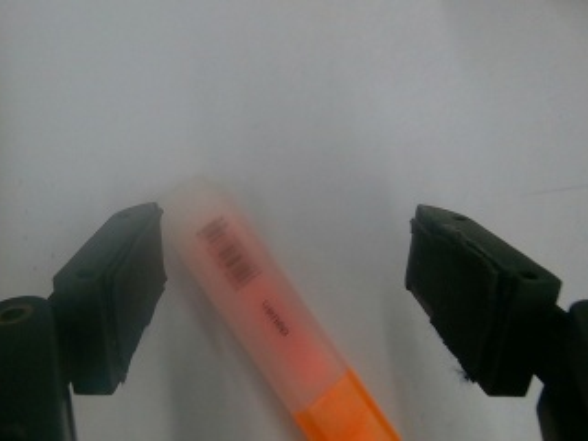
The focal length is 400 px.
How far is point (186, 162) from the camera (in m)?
0.150
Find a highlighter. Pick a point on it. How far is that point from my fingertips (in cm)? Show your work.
Where the fingertips would meet: pixel (286, 243), depth ≈ 11.2 cm
Highlighter: pixel (250, 293), depth ≈ 13.2 cm
Forward = object depth - fingertip depth = 13.2 - 11.2 = 2.0 cm
Right of the fingertips ≈ -1.0 cm
Down from the fingertips ≈ 1.7 cm
Total distance = √(forward² + right² + down²) = √(2.0² + (-1.0)² + 1.7²) = 2.8 cm
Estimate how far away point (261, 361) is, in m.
0.131
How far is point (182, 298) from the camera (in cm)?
13.9
